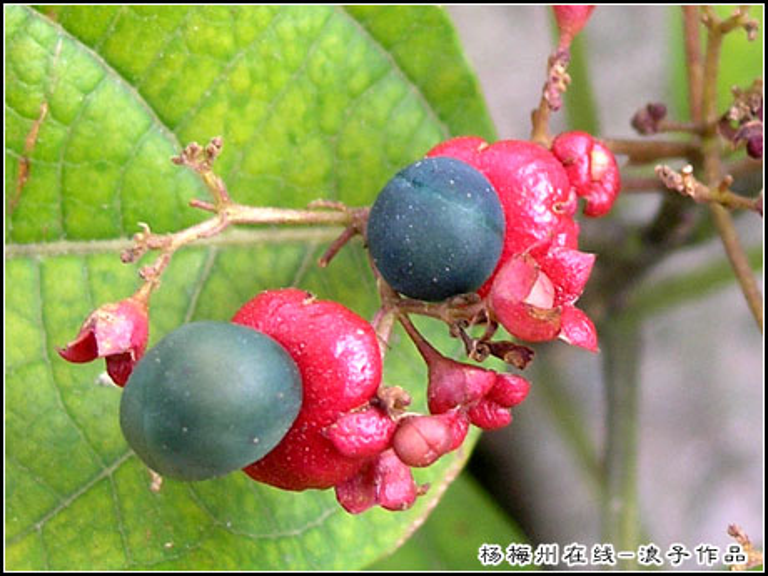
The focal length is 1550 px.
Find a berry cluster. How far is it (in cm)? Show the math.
Pixel: (331, 358)
Edge pixels: (141, 458), (616, 192)
Size in pixels = √((616 - 141)² + (458 - 192)²) = 544 px
Physical size ≈ 2.8 cm
Distance = focal length · physical size / size in pixels = 1550 · 2.8 / 544 = 8.0 cm
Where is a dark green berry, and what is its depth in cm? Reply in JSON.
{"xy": [209, 401], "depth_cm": 7.3}
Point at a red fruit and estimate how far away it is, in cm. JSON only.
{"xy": [326, 389], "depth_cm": 7.9}
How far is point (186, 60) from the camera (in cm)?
9.6
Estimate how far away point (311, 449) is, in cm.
7.9
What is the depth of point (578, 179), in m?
0.09
